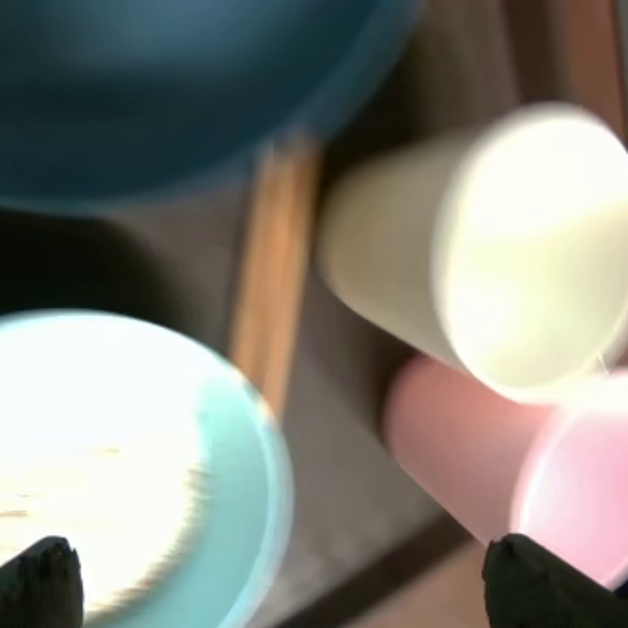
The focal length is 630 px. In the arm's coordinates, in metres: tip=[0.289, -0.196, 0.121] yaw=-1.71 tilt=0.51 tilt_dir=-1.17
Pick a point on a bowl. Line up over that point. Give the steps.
Bowl: at (49, 376)
Where the gripper would land: (119, 392)
Error right in the image ≈ -0.020 m
Error up in the image ≈ 0.008 m
Image right, in the arm's axes = (cos(yaw), sin(yaw)) = (cos(-1.71), sin(-1.71)) = (-0.139, -0.990)
Image up, in the arm's axes = (-sin(yaw), cos(yaw)) = (0.990, -0.139)
Move = error right × image right + error up × image up = -0.020 × (-0.139, -0.990) + 0.008 × (0.990, -0.139) = (0.011, 0.019) m
Target = tip + move = (0.289, -0.196) + (0.011, 0.019) = (0.300, -0.177) m
Distance to move = √(0.011² + 0.019²) = 0.022 m
Lined up to begin with (within 0.02 m)? 0.022 ≥ 0.02, so no
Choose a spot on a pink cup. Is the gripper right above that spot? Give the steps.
Pink cup: at (571, 480)
Where the gripper would land: (119, 392)
Error right in the image ≈ 0.147 m
Error up in the image ≈ -0.036 m
Image right, in the arm's axes = (cos(yaw), sin(yaw)) = (cos(-1.71), sin(-1.71)) = (-0.139, -0.990)
Image up, in the arm's axes = (-sin(yaw), cos(yaw)) = (0.990, -0.139)
Move = error right × image right + error up × image up = 0.147 × (-0.139, -0.990) + (-0.036) × (0.990, -0.139) = (-0.056, -0.141) m
Target = tip + move = (0.289, -0.196) + (-0.056, -0.141) = (0.233, -0.337) m
Distance to move = √((-0.056)² + (-0.141)²) = 0.152 m
Lined up (within 0.02 m)? 0.152 ≥ 0.02, so no
